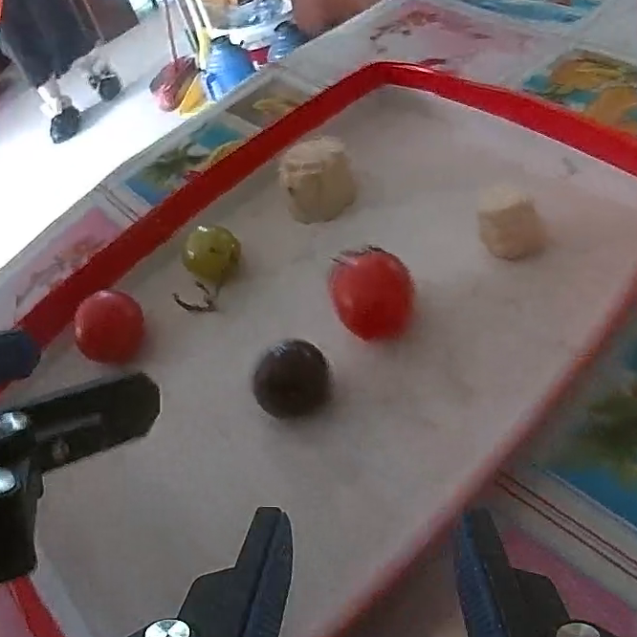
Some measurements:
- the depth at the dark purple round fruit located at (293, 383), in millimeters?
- Roughly 195mm from the viewpoint.
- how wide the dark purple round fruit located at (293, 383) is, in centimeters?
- Roughly 2.6cm.
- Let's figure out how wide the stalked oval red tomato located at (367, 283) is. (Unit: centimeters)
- About 3.0cm.
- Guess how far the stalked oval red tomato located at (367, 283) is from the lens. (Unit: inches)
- Close to 8.1in.
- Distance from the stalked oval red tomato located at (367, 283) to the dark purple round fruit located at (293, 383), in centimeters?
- Estimated: 4.4cm.
